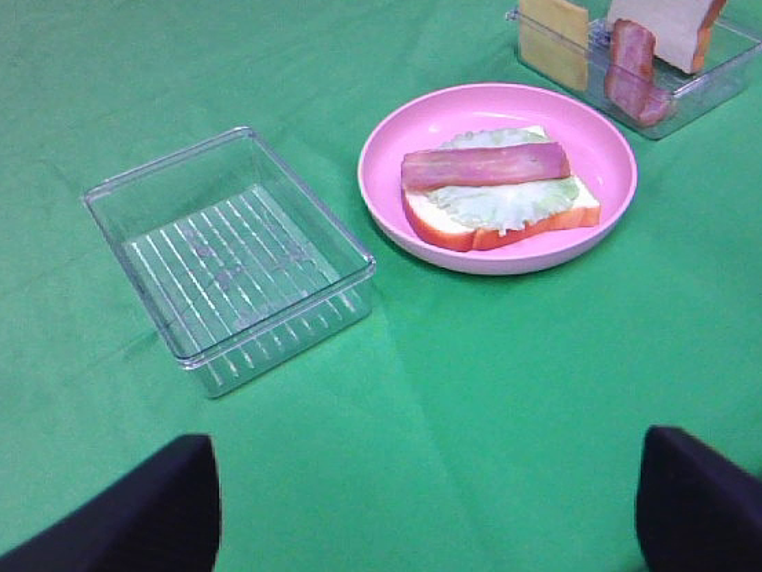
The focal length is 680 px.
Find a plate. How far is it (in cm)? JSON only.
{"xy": [443, 115], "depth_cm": 57.9}
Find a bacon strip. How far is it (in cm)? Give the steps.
Pixel: (525, 163)
Endpoints: (400, 172), (567, 159)
Span in pixels = √((567 - 400)² + (172 - 159)²) = 168 px
Actual span ≈ 12.6 cm
Depth = focal length · actual span / span in pixels = 680 · 12.6 / 168 = 51.0 cm
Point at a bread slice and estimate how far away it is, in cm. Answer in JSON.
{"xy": [433, 222], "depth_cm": 48.8}
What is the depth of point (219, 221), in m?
0.529
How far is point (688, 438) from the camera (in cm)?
11.2
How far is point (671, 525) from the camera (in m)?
0.108
